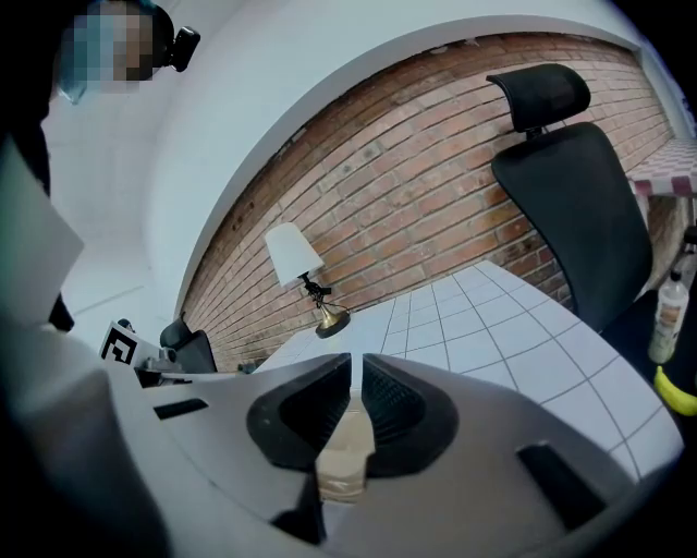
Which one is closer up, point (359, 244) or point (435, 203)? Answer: Point (435, 203) is closest.
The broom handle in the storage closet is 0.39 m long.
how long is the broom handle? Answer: The broom handle is 0.39 m long.
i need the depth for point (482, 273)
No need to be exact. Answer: It's about 35 cm away.
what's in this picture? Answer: A wide-angle gripper view of a white tiled table with a lamp on it, a black office chair beside it, a brick wall behind, and a bottle and a banana off to the right.
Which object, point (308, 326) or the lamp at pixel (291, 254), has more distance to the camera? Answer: Point (308, 326), it's more distant.
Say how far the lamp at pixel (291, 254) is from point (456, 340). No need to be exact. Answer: Just about 46 cm.
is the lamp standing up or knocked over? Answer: The lamp is standing upright.
